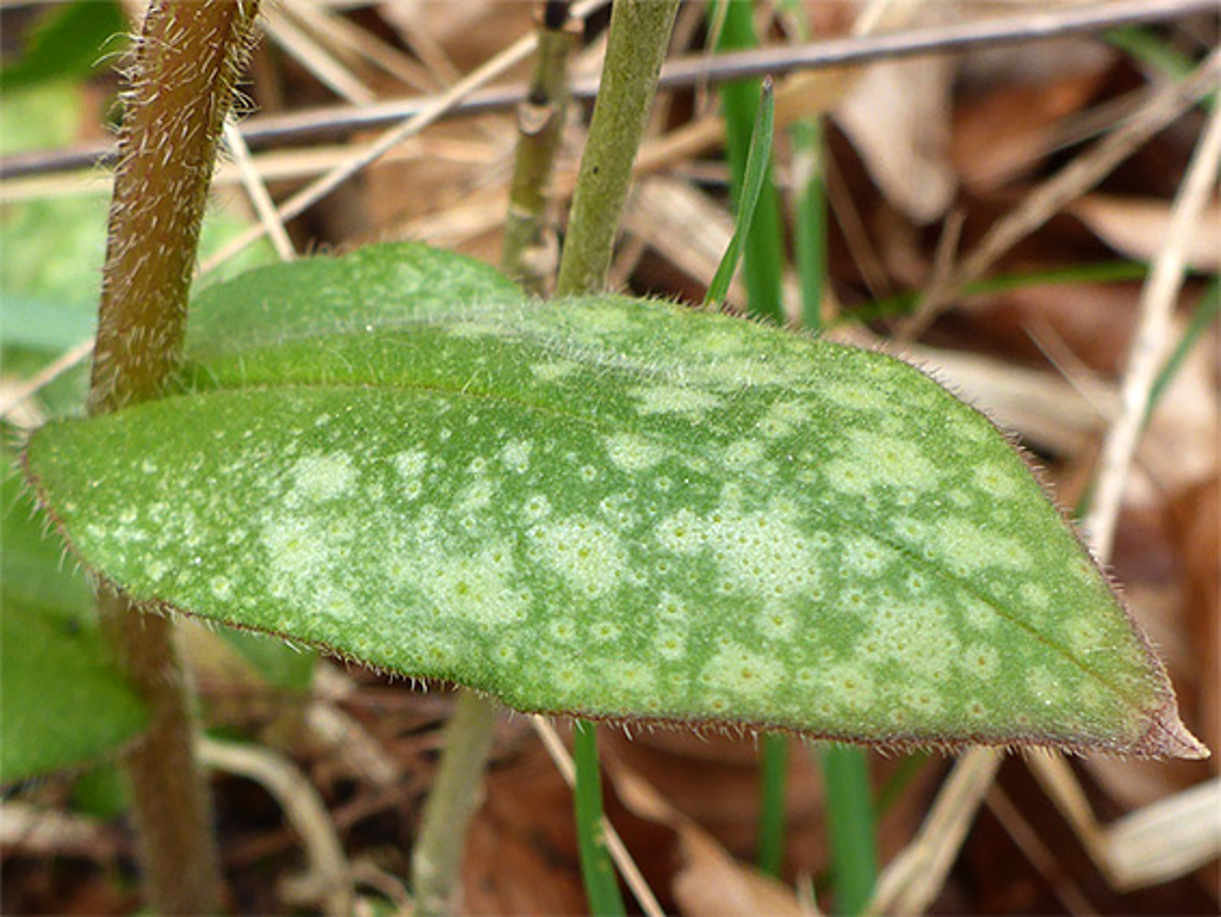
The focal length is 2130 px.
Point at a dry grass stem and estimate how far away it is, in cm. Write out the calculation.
Position in the image: (257, 193)
Edge pixels: (225, 124), (290, 259)
Size in the image = √((290 - 225)² + (259 - 124)²) = 150 px
Physical size ≈ 1.0 cm
Distance from the camera = focal length × physical size / size in the image = 2130 × 1.0 / 150 = 14.2 cm
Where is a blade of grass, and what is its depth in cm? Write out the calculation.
Position in the image: (1006, 285)
Edge pixels: (833, 322), (1146, 266)
Size in the image = √((1146 - 833)² + (322 - 266)²) = 318 px
Physical size ≈ 2.6 cm
Distance from the camera = focal length × physical size / size in the image = 2130 × 2.6 / 318 = 17.4 cm
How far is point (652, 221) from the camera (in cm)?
19.3
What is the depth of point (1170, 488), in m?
0.183
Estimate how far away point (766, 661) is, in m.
0.093
